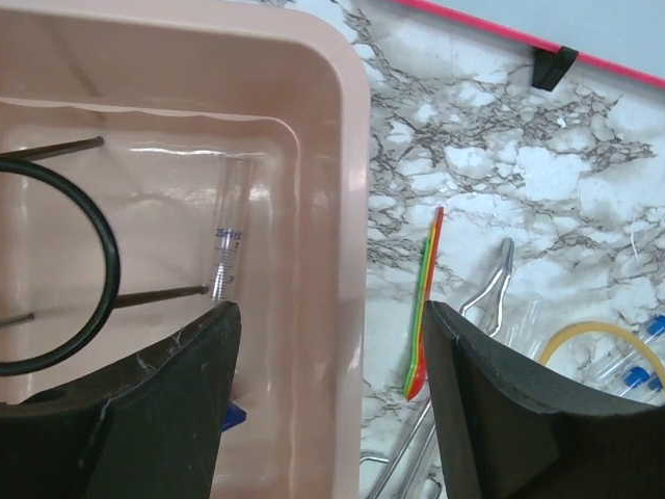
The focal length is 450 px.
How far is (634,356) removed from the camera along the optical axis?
0.36m

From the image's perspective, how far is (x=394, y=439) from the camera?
0.34m

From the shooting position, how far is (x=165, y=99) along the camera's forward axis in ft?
0.90

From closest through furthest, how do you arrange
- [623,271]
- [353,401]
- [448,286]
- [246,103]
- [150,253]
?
[353,401]
[246,103]
[150,253]
[448,286]
[623,271]

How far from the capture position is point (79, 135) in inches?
11.31

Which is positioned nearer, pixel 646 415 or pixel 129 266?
pixel 646 415

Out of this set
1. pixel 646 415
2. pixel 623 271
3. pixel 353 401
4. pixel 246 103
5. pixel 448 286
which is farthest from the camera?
pixel 623 271

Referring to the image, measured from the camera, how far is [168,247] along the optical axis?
299 mm

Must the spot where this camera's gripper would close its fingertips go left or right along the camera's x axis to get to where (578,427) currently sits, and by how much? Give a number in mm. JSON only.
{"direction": "right", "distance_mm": 27}

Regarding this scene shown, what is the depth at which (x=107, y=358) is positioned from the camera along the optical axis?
29.7 centimetres

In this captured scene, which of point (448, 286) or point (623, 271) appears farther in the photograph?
point (623, 271)

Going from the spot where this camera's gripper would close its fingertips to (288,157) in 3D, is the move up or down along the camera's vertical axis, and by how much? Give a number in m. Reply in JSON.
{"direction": "up", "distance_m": 0.082}

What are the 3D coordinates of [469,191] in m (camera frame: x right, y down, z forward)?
(0.102, -0.043, 0.332)

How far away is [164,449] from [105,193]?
24.2 cm

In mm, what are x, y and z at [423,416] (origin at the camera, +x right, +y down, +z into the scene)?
(68, 125, 332)

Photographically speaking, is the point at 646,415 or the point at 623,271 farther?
the point at 623,271

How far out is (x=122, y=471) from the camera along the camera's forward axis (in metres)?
0.07

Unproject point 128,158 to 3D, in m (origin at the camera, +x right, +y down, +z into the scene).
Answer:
(-0.129, -0.058, 0.292)

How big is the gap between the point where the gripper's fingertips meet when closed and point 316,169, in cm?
14.7

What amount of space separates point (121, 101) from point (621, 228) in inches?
14.92

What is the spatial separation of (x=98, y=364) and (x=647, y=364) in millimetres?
428

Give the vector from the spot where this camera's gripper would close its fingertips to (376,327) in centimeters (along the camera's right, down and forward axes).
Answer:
(3.2, 3.7, 17.9)

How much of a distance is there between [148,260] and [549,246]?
0.29 metres

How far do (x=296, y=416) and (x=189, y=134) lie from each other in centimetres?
20.2

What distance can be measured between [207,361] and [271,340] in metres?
0.21

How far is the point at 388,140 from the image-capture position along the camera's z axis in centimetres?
31.9

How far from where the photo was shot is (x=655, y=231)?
1.181ft
